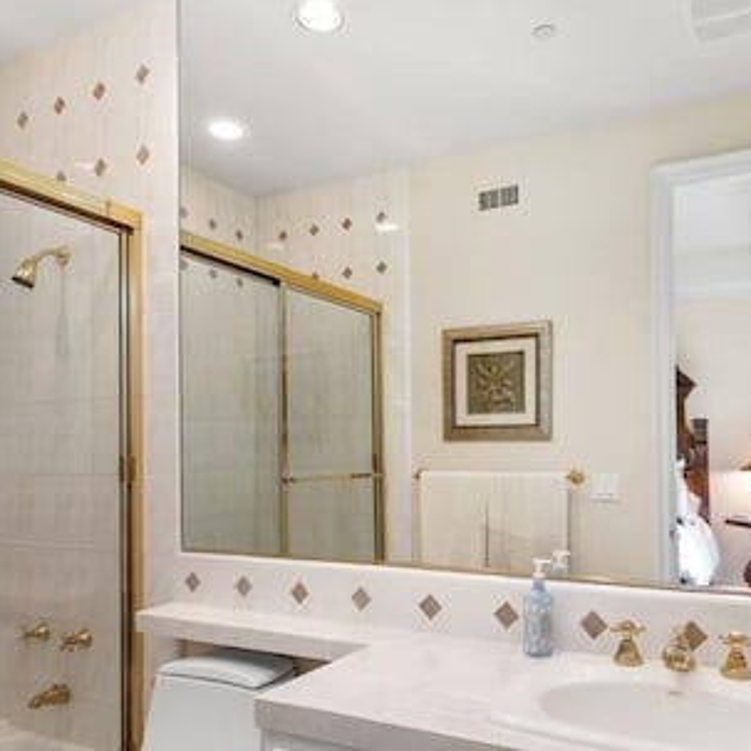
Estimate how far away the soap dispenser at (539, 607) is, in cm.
140.4
